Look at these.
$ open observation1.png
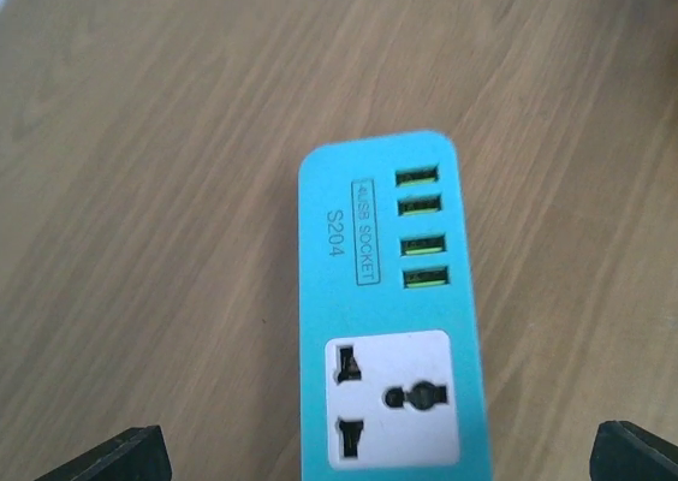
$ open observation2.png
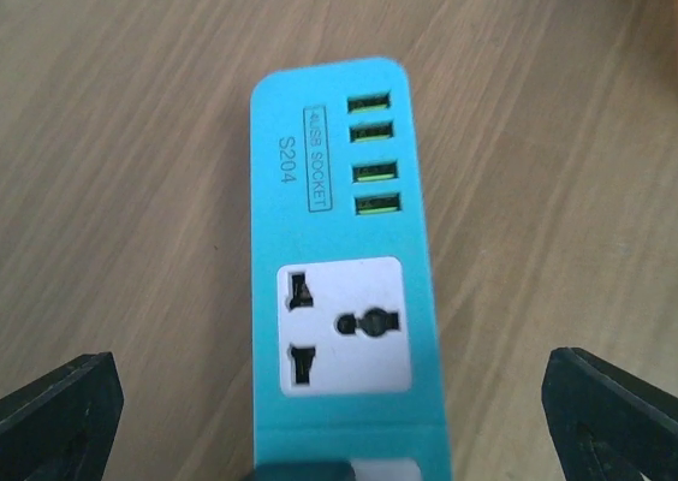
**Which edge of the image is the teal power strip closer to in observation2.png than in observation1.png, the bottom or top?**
top

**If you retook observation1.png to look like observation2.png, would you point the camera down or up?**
down

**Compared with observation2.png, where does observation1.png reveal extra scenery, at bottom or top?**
top

